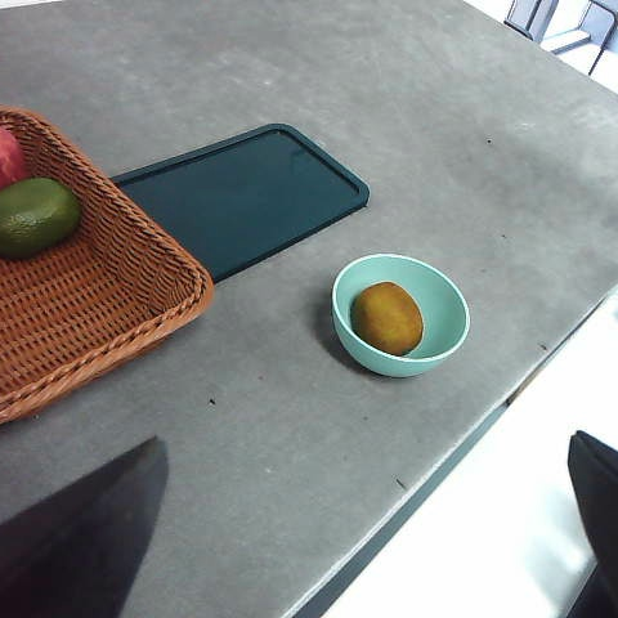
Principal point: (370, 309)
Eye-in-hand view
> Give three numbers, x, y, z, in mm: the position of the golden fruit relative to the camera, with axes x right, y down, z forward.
[14, 8, 496]
